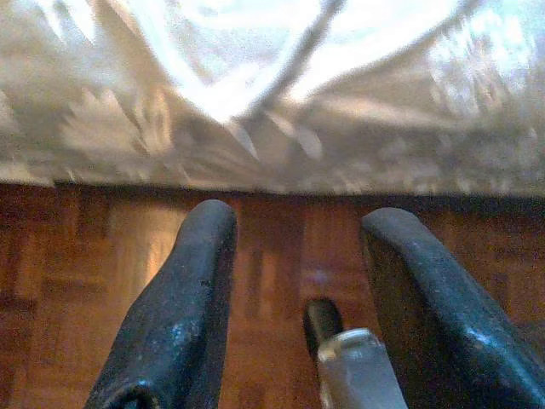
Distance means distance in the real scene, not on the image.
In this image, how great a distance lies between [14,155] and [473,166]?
47.8cm

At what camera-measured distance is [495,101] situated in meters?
0.272

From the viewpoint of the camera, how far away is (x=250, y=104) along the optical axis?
27.2 centimetres

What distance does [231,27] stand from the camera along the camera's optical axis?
0.267 metres

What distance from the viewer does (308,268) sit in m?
0.666

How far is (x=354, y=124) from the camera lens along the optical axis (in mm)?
289

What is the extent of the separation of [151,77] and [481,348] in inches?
11.14

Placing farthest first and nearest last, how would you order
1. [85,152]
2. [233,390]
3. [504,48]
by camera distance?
1. [233,390]
2. [85,152]
3. [504,48]

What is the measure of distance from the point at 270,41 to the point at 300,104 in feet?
0.175

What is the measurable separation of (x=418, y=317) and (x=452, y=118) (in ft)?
0.860

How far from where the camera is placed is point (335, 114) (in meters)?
0.282

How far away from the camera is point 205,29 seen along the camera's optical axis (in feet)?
0.876

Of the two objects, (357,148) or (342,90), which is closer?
(342,90)

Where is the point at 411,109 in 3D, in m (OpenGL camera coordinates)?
(0.114, 0.078, -0.278)

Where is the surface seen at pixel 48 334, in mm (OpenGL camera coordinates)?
(-435, -252, -669)

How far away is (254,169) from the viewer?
35.3 cm

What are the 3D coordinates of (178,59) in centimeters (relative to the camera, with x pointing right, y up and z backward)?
(-7.4, 11.5, -26.9)

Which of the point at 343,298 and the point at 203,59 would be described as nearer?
the point at 203,59

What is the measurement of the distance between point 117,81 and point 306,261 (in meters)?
0.484

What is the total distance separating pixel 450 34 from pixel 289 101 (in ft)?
0.445

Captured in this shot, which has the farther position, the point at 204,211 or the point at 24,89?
the point at 24,89

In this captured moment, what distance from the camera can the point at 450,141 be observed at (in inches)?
11.76

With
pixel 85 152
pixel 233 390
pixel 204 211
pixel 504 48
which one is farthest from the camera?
pixel 233 390
